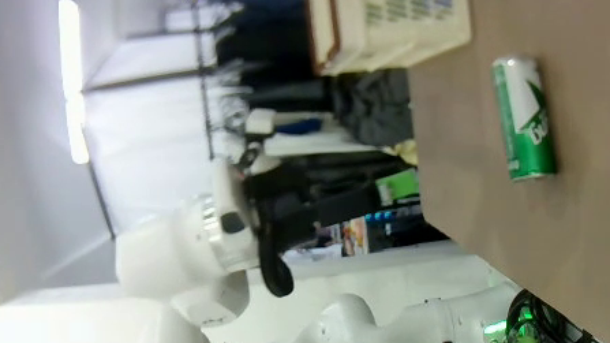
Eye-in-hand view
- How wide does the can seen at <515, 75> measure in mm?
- Close to 48mm.
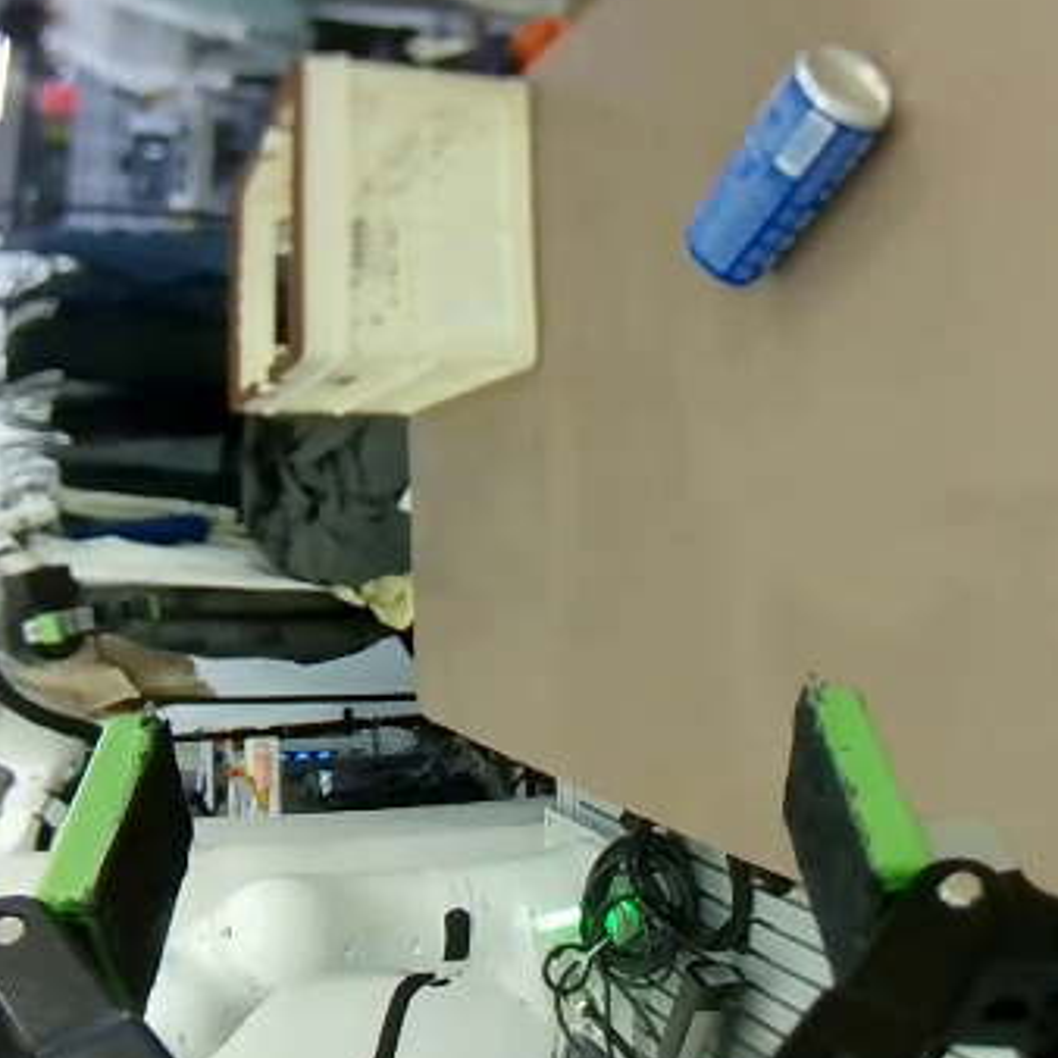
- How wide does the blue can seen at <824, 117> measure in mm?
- Close to 48mm.
